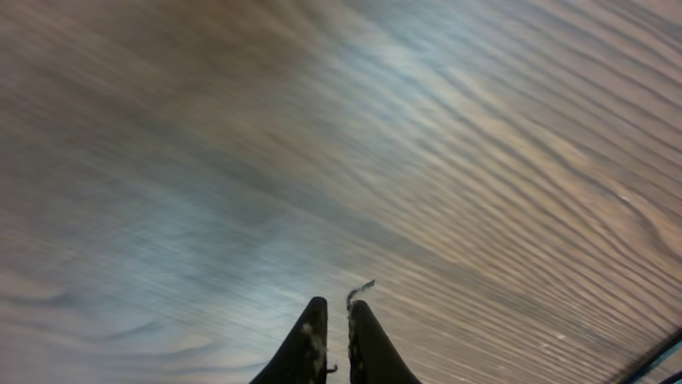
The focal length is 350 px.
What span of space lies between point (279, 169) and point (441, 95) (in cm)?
7.1

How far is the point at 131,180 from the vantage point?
0.446ft

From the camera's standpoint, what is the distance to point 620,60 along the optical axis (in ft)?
0.463

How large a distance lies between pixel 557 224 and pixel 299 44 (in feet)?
0.477

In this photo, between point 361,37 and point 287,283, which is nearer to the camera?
point 361,37

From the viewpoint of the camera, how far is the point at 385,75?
0.435ft

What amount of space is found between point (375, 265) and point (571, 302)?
11.6 centimetres

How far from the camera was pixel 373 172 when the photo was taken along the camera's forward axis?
14.7 centimetres

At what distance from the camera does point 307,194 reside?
0.147 m

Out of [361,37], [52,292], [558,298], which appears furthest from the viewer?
[558,298]

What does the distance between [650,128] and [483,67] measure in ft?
0.288

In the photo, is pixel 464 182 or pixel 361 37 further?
pixel 464 182

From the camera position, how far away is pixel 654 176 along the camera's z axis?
0.538 feet

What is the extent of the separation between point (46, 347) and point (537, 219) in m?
0.239

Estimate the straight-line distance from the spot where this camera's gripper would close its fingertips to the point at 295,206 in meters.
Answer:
0.063

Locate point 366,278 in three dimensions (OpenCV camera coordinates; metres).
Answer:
(0.012, 0.041, 0.166)

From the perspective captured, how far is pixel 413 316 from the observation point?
0.179m

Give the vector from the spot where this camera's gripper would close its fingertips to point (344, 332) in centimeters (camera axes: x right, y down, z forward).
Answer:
(0.2, 3.7, 8.1)

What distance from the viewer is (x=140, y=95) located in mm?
125

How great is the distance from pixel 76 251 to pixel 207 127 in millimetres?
79

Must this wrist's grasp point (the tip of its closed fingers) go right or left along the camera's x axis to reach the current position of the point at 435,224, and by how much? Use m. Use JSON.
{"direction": "right", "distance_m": 0.044}

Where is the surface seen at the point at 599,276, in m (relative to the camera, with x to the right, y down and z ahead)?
(0.138, 0.045, 0.184)

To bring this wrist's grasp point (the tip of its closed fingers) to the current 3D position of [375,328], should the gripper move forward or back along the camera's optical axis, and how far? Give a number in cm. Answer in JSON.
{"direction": "back", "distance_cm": 2.1}

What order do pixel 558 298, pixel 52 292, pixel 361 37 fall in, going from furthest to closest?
pixel 558 298
pixel 52 292
pixel 361 37

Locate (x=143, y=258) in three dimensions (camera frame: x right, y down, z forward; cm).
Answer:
(-8.6, 2.8, 14.9)

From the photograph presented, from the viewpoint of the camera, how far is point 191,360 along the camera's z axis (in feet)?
0.565
